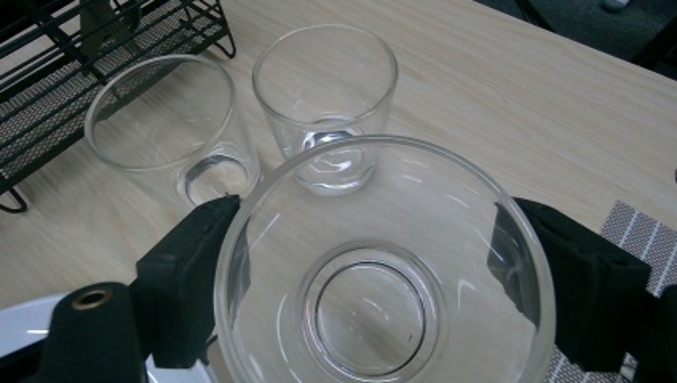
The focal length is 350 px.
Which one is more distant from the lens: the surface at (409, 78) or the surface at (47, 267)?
the surface at (409, 78)
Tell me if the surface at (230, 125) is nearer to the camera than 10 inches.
yes
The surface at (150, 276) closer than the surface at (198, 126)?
yes
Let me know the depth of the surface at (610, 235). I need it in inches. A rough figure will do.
Maybe 8 inches.
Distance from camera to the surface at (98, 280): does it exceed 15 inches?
no
